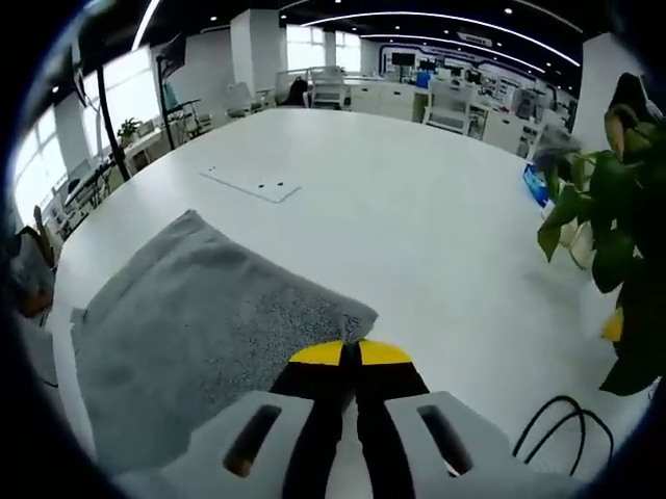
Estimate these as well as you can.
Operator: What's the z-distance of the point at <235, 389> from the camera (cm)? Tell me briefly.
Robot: The point at <235, 389> sits 12 centimeters from the camera.
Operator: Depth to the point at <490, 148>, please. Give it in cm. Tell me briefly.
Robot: The distance from the camera to the point at <490, 148> is 54 centimeters.
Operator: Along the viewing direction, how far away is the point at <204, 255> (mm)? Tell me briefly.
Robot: The range from the camera to the point at <204, 255> is 223 millimeters.
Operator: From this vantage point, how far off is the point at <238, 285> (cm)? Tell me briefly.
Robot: The estimated depth of the point at <238, 285> from the camera is 20 centimeters.
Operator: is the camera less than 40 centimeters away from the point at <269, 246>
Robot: yes
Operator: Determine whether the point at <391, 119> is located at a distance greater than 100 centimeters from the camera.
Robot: no
